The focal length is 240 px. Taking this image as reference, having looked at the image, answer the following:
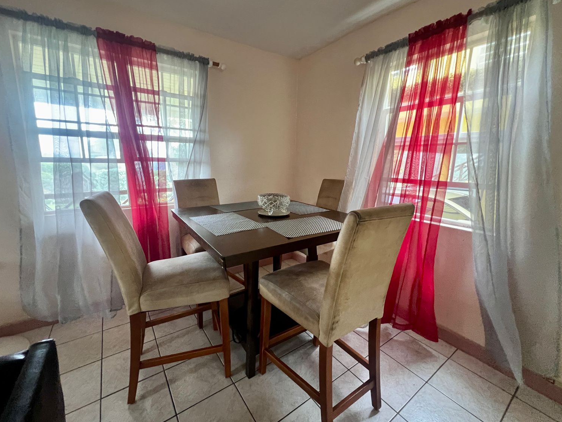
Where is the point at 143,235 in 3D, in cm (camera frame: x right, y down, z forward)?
(-112, 19, 192)

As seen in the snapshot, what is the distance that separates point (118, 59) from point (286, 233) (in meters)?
1.79

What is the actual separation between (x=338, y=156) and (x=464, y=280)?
1397mm

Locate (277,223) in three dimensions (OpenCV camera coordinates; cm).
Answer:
(-2, 7, 142)

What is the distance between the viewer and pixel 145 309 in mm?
1120

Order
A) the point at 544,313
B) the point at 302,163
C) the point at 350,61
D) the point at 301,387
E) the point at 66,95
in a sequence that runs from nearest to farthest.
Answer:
the point at 301,387
the point at 544,313
the point at 66,95
the point at 350,61
the point at 302,163

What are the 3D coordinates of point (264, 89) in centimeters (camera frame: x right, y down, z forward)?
(-18, -131, 252)

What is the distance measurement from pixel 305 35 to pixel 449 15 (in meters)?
1.13

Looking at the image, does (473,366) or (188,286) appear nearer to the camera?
(188,286)

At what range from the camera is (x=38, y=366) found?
0.65 meters

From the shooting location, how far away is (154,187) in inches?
76.1

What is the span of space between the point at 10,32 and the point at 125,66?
607mm

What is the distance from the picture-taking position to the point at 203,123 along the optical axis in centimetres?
212

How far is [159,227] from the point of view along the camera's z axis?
6.54 ft

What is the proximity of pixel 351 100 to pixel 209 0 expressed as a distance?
1.36m

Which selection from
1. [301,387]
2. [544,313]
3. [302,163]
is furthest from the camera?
[302,163]

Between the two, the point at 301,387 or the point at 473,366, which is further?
the point at 473,366

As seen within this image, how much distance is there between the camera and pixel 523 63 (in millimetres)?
1219

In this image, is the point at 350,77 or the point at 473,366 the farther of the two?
the point at 350,77

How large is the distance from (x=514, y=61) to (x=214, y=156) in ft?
7.22

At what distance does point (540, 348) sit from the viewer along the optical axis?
1296mm

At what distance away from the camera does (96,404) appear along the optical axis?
3.88 feet

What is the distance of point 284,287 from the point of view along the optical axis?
118cm
